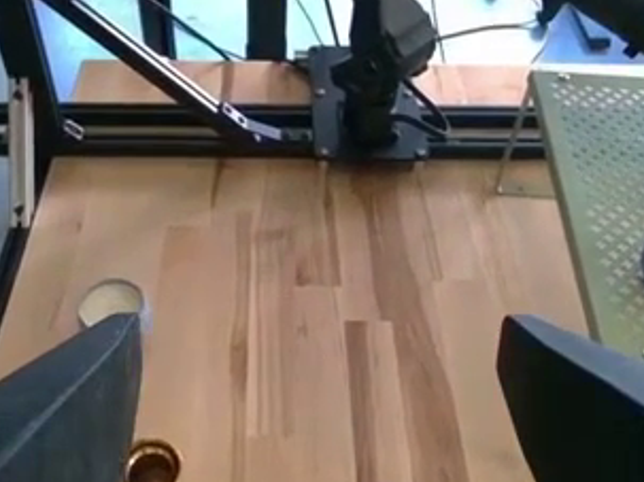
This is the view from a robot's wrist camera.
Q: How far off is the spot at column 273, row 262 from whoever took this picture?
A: The depth is 69 centimetres.
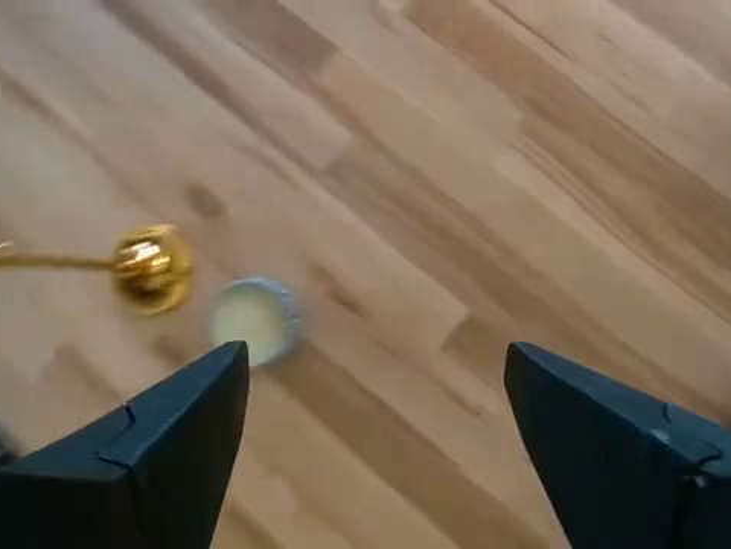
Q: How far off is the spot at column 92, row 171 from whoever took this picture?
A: The depth is 38 centimetres.
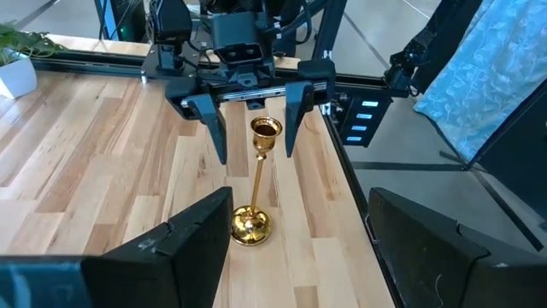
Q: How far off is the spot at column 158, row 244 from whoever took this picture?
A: The depth is 6 centimetres.
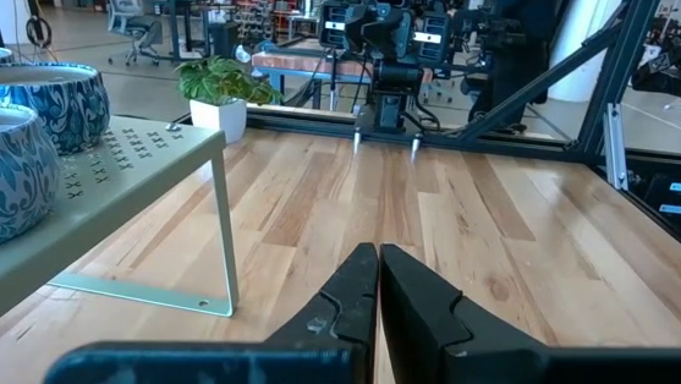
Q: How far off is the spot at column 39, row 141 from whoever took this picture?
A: The depth is 13 centimetres.
